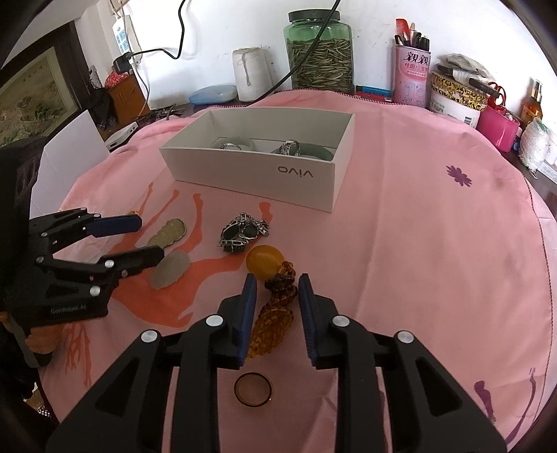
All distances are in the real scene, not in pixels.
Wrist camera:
how far the spot at pixel (347,56) from the spot at pixel (119,158)
43.2cm
how far the spot at pixel (148,158) from the spot at pixel (391,182)
34.4cm
how far the spot at pixel (224,130) from the spot at pixel (450,205)
27.5cm
Could you check which is nearer to the camera, the spot at pixel (347,56) or the spot at pixel (450,205)?
the spot at pixel (450,205)
Could you estimate how far the spot at pixel (148,158) is from the camera?
29.0cm
Seen from the camera, which is farther off, the spot at pixel (131,315) or the spot at pixel (119,158)?
the spot at pixel (119,158)
